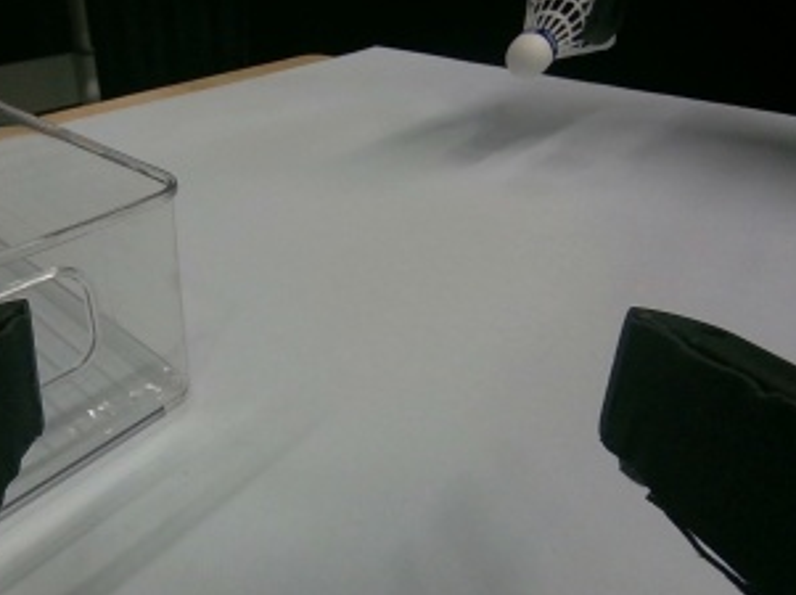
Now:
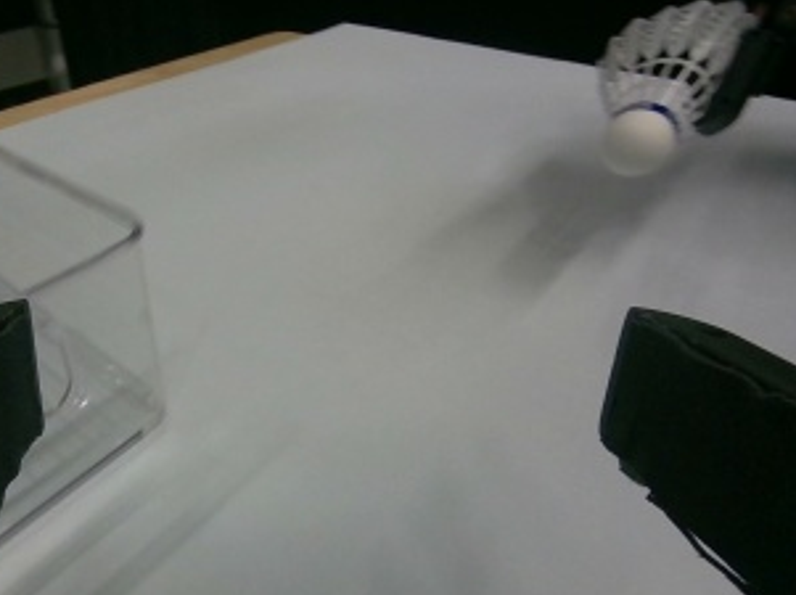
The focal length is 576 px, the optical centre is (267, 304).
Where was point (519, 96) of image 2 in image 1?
[550, 115]
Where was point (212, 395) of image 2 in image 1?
[237, 378]
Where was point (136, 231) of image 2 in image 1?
[171, 186]
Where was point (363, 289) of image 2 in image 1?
[393, 285]
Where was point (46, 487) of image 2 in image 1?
[64, 456]
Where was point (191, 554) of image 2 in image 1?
[211, 531]
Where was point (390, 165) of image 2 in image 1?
[420, 173]
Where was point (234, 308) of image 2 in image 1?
[260, 297]
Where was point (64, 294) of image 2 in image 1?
[96, 245]
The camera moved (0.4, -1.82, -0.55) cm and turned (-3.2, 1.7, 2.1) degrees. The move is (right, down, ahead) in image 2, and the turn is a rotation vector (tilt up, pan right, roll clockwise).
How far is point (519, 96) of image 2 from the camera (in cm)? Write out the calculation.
Match in image 1: (550, 115)
Lens distortion: small
With the camera's turn undone = (550, 115) rotated by (3.2, -1.7, -2.1) degrees = (527, 72)
Disparity in y = 72 - 96 = -24 px
Pixels from centre = 72 - 304 = -232 px
Depth = (focal length * move down - pixels from centre * move ahead) / disparity = (576 * (-1.82) - (-232) * (-0.55)) / (-24) = (-1048.32 - 127.6) / (-24) = -1175.92 / (-24) = 49.0 cm
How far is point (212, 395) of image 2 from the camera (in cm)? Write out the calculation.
Match in image 1: (237, 378)
Lens distortion: small
With the camera's turn undone = (237, 378) rotated by (3.2, -1.7, -2.1) degrees = (222, 347)
Disparity in y = 347 - 395 = -48 px
Pixels from centre = 347 - 304 = 43 px
Depth = (focal length * move down - pixels from centre * move ahead) / disparity = (576 * (-1.82) - 43 * (-0.55)) / (-48) = (-1048.32 - (-23.65)) / (-48) = -1024.67 / (-48) = 21.3 cm
